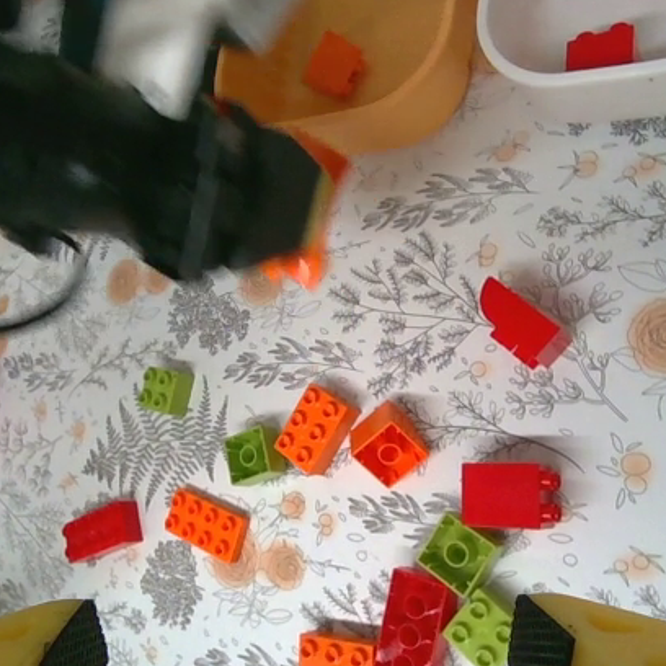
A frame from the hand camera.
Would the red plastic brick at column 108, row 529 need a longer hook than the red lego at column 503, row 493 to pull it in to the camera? yes
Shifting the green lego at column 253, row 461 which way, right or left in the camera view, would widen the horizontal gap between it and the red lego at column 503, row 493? left
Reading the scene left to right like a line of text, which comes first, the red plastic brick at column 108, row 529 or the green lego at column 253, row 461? the red plastic brick
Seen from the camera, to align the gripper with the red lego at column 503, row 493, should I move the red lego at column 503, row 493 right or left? left
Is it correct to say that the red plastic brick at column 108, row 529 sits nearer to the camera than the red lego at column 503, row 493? no
